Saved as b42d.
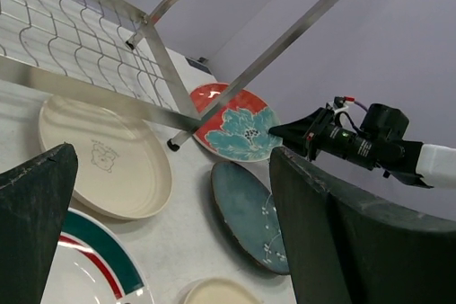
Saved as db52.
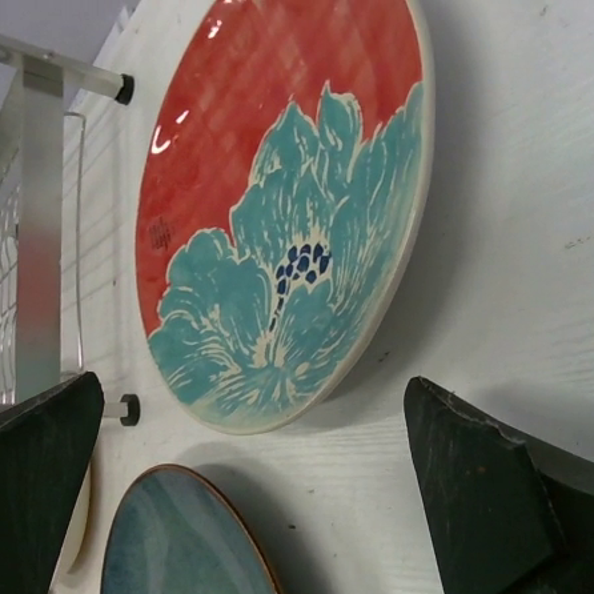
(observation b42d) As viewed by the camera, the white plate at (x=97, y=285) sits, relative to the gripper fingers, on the left.
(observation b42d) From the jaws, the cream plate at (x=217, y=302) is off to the right as seen in the photo.
